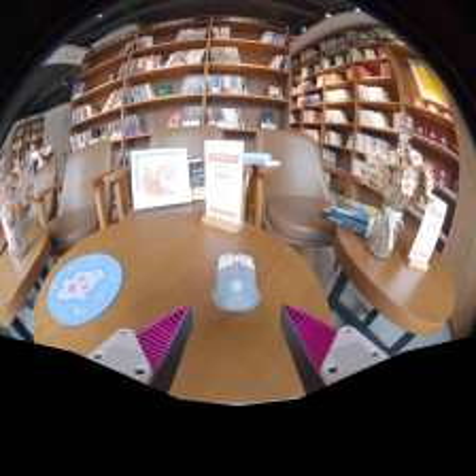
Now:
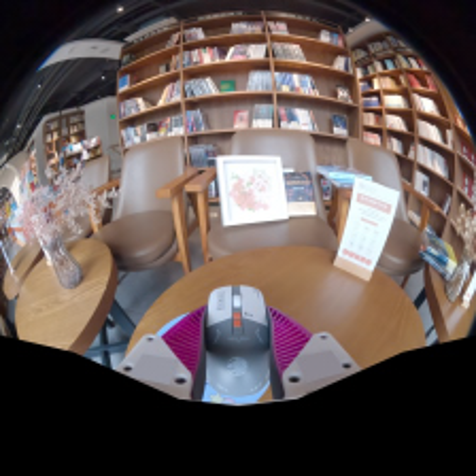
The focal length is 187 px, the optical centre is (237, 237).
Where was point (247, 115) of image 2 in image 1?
[179, 118]
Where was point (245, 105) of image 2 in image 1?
[178, 108]
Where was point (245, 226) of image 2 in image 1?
[152, 209]
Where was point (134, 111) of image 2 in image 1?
[83, 118]
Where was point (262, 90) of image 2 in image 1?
[193, 92]
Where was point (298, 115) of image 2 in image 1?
[226, 115]
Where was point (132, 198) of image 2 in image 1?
[71, 197]
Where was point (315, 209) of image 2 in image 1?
hidden
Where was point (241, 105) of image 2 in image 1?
[174, 108]
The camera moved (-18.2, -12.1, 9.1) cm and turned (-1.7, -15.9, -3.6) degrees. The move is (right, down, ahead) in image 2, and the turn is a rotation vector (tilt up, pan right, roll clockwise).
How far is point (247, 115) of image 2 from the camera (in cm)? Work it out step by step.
Match in image 1: (179, 118)
Lens distortion: too large to triangulate
Depth: about 162.5 cm
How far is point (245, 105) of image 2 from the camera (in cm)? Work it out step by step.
Match in image 1: (178, 108)
Lens distortion: too large to triangulate
Depth: about 159.7 cm
